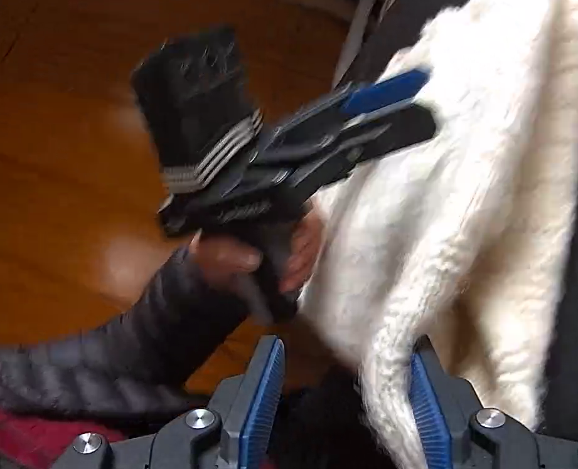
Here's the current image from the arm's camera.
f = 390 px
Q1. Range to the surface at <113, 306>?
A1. 1403 millimeters

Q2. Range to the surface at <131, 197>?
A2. 1475 millimeters

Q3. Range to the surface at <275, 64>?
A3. 1625 millimeters

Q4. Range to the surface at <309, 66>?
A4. 1648 millimeters

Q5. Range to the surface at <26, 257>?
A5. 1364 millimeters

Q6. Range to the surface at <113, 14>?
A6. 1529 millimeters

